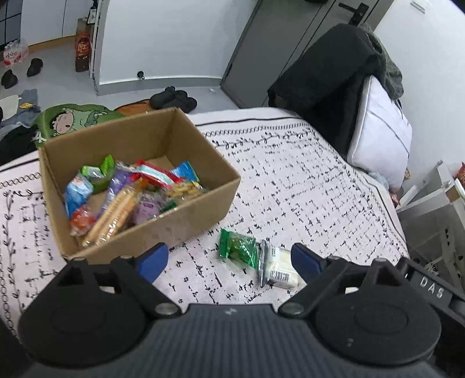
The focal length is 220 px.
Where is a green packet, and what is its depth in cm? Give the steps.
Position in the image: (234, 246)
Endpoints: (219, 243), (258, 253)
Span in pixels = √((258 − 219)² + (253 − 243)²) = 40 px
Actual span ≈ 5.2 cm
Distance from the camera = focal length × actual span ÷ span in pixels = 220 × 5.2 ÷ 40 = 28.6 cm
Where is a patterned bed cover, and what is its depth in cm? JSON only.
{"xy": [298, 192], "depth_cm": 40.3}
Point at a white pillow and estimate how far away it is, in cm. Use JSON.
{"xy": [381, 139], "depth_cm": 50.9}
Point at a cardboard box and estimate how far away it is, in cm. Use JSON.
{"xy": [163, 138], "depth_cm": 31.9}
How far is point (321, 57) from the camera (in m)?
0.478
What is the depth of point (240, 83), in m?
1.394
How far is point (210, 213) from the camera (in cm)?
24.6
